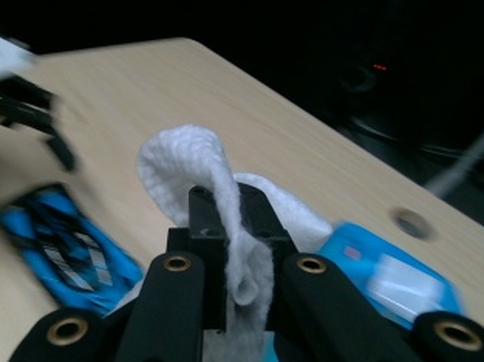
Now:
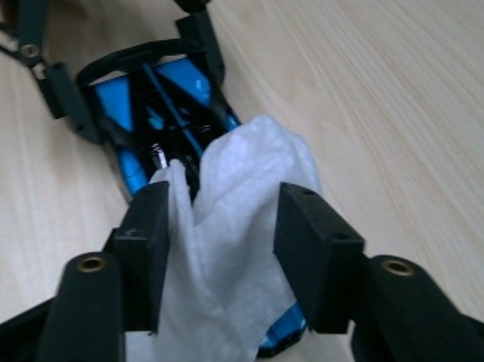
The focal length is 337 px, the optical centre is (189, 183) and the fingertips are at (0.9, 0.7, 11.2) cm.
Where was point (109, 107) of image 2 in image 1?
[14, 228]
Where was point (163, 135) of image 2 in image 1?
[54, 238]
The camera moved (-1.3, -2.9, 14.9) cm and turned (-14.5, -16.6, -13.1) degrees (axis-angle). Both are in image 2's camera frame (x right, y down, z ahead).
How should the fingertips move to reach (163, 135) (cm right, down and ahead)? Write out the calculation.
Same point in image 1: (54, 238)
Lens distortion: small
Corrected for the turn = (54, 238) rotated by (14.5, 16.6, 13.1) degrees = (159, 132)
Shift in x = 159 - 163 = -4 px, too small to triangulate
Depth: about 15.0 cm
Right of the camera = (x - centre x) * depth / focal length = (163 - 189) * 15.0 / 337 = -1.2 cm
Down from the camera = (y - centre y) * depth / focal length = (135 - 183) * 15.0 / 337 = -2.1 cm
Offset = (right, down, depth) - fingertips = (-1.2, -2.1, 15.0) - (0.9, 0.7, 11.2) = (-2.1, -2.8, 3.8) cm
If I closed now, would that point be between the fingertips? no
